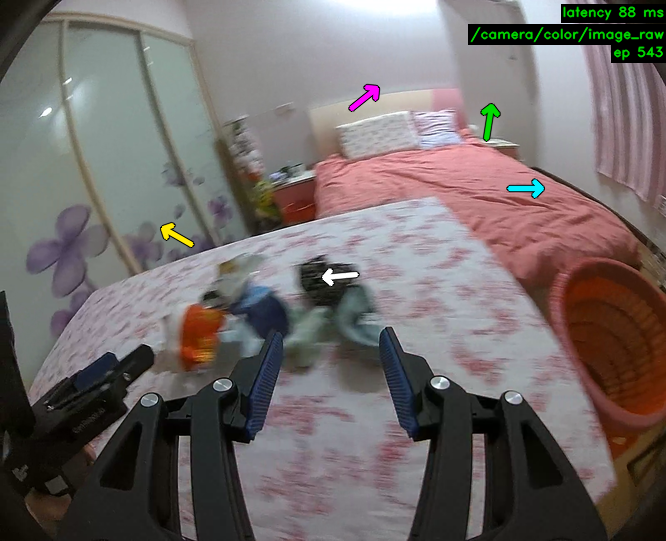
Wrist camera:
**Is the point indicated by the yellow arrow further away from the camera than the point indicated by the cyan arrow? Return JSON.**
{"estimate": true}

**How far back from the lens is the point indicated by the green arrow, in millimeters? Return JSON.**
{"estimate_mm": 1862}

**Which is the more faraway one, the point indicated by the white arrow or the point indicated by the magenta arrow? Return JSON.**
{"estimate": "point indicated by the magenta arrow"}

